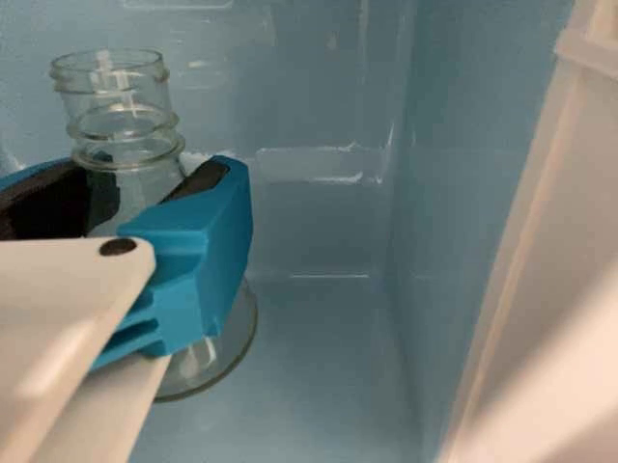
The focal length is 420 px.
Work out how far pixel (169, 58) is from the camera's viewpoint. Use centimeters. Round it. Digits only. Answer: 20
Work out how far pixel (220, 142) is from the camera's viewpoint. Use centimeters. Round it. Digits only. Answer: 22
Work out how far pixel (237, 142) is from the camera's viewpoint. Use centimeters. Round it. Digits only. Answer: 22
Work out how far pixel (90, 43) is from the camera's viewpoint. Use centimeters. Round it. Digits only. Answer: 20
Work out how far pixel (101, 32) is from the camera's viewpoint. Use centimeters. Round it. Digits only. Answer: 19
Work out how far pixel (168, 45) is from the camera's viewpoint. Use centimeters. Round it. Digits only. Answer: 20
